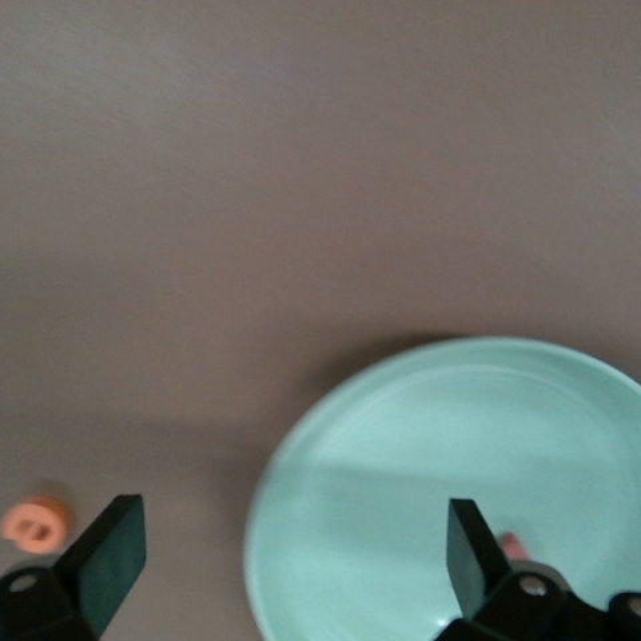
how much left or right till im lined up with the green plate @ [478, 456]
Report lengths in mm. Looks like 75 mm to the right.
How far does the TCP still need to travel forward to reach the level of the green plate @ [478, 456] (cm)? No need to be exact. The green plate @ [478, 456]: 6 cm.
